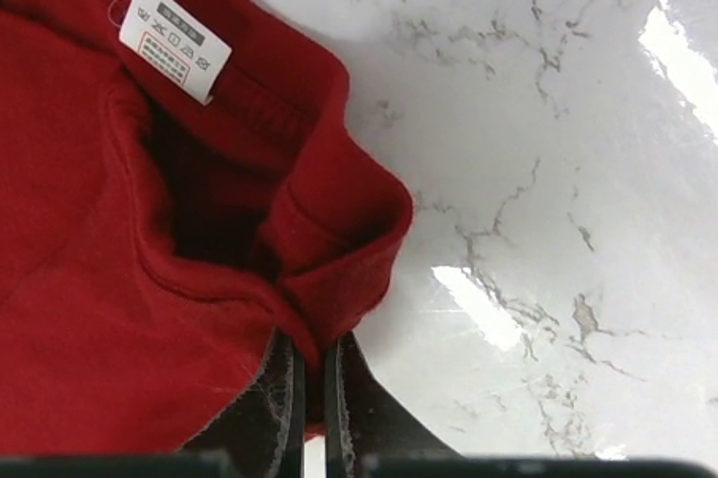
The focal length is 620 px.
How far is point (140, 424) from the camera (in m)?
0.21
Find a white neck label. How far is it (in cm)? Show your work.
Position in the image: (173, 40)
Edge pixels: (128, 6), (218, 76)
Apparent size = sqrt((218 - 128)^2 + (76 - 6)^2) = 114 px
True size ≈ 2.7 cm
Distance = focal length * true size / apparent size = 620 * 2.7 / 114 = 14.7 cm
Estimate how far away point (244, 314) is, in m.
0.15
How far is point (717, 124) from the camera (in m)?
0.12
